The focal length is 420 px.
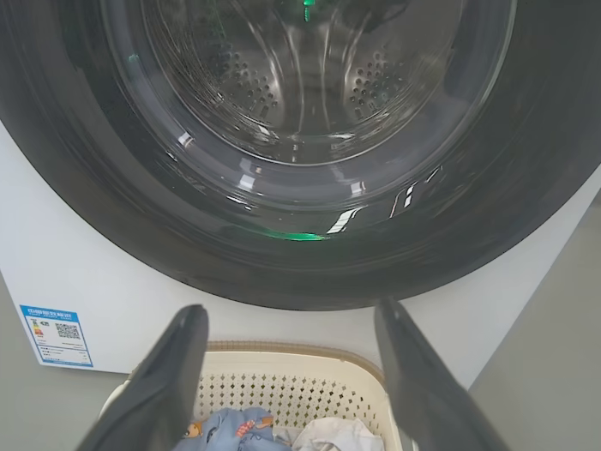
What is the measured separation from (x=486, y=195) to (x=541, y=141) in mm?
56

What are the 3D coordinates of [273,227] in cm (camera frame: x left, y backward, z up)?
(2.3, -37.7, -0.2)

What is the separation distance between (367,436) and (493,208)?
0.844 feet

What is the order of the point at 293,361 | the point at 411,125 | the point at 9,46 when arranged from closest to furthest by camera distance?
the point at 9,46 < the point at 411,125 < the point at 293,361

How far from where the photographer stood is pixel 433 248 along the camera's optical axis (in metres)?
0.36

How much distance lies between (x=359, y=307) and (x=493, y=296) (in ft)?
0.53

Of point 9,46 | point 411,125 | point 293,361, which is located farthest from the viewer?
point 293,361

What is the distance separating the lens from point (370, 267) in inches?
14.93

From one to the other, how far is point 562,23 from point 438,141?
0.12 metres

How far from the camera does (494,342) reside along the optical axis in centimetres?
50.5

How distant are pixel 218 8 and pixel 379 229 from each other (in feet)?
0.73

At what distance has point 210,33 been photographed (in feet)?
1.15

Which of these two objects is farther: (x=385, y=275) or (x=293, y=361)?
(x=293, y=361)

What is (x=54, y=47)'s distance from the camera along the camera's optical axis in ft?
0.99

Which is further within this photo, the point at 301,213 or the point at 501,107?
the point at 301,213

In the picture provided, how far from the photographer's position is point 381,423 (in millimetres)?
451

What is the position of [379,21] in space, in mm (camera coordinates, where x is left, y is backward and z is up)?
(-62, -337, 161)

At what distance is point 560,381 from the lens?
0.65 m

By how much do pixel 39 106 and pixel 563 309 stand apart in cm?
87.3

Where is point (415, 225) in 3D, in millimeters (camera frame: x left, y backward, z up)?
(-98, -364, -1)

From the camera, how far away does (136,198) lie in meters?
0.35

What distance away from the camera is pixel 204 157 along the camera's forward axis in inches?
14.93

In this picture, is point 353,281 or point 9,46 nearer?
point 9,46
